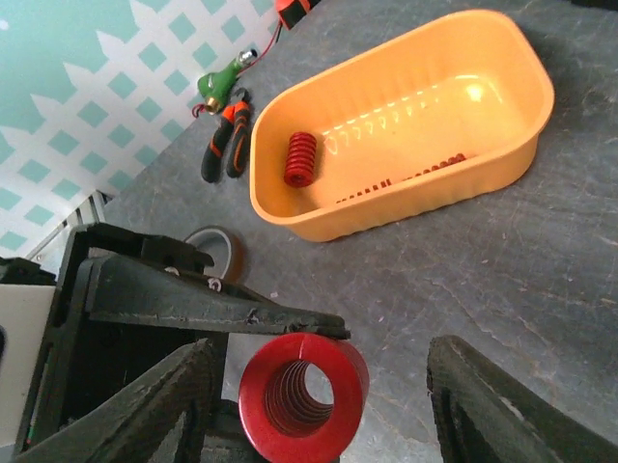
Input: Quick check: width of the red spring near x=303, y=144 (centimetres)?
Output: 3
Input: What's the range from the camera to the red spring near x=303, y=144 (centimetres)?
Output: 38
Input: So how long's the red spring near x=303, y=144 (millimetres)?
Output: 57
